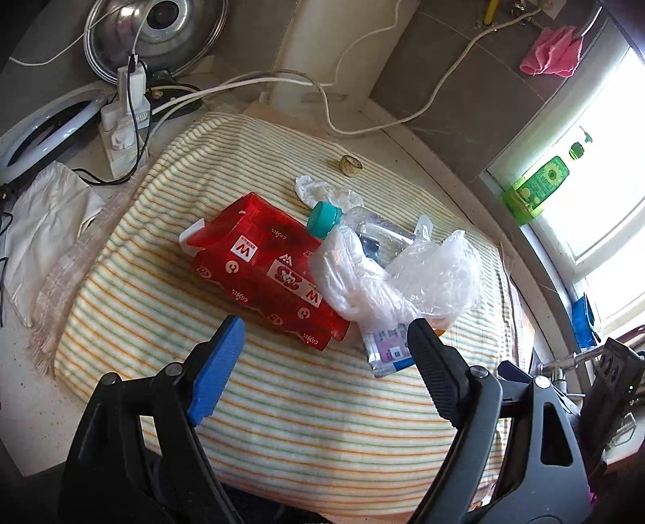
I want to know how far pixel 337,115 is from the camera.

48.6 centimetres

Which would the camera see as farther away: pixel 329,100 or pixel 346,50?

Pixel 329,100

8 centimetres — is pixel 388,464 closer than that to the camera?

No

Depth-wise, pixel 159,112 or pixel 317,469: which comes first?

Pixel 317,469

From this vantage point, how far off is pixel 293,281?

20.3 centimetres

